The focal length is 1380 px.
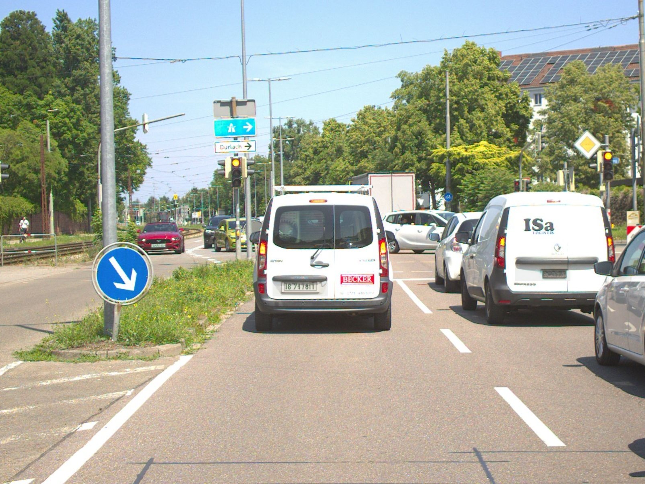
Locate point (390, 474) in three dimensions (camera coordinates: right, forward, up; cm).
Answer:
(40, 811, -135)

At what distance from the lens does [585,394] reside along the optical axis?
38.0 ft

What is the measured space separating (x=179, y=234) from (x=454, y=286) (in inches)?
1321

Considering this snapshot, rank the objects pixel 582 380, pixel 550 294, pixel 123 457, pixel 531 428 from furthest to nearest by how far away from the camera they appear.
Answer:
1. pixel 550 294
2. pixel 582 380
3. pixel 531 428
4. pixel 123 457

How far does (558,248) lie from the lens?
18.1 metres

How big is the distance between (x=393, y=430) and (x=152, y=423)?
177 cm

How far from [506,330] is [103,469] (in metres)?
10.1

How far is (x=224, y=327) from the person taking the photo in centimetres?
1819

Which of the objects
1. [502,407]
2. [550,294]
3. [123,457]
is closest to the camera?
[123,457]

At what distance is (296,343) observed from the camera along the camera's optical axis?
16.1 meters

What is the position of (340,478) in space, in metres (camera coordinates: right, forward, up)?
(0.11, 7.95, -1.35)

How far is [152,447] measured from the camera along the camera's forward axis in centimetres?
895

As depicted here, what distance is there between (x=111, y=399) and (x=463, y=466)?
4.05m

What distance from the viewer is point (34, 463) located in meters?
8.57

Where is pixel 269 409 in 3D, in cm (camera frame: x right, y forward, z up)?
(-42, 1076, -129)

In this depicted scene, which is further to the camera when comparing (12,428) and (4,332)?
(4,332)

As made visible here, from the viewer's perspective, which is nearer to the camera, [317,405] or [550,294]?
[317,405]

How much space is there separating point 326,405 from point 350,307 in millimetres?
6165

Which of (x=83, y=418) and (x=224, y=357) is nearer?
(x=83, y=418)

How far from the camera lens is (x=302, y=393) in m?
11.8

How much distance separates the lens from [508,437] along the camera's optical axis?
30.9 ft

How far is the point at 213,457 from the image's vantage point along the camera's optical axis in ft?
28.5

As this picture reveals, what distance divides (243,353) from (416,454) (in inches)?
250
